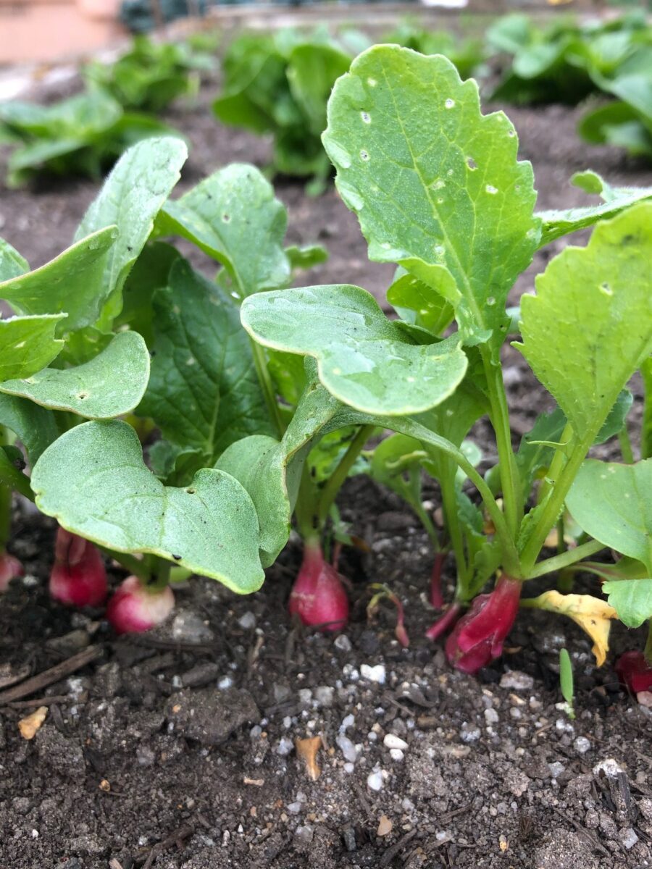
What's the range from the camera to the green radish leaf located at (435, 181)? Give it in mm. approximately 300 millimetres
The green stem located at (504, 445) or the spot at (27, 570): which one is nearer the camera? the green stem located at (504, 445)
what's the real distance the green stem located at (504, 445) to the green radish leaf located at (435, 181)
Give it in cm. approximately 7.0 centimetres
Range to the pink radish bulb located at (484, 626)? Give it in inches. approximately 13.1 inches
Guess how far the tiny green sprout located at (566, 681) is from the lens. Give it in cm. approximately 33.3 centimetres
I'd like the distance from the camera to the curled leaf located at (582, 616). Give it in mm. approximately 325 millimetres
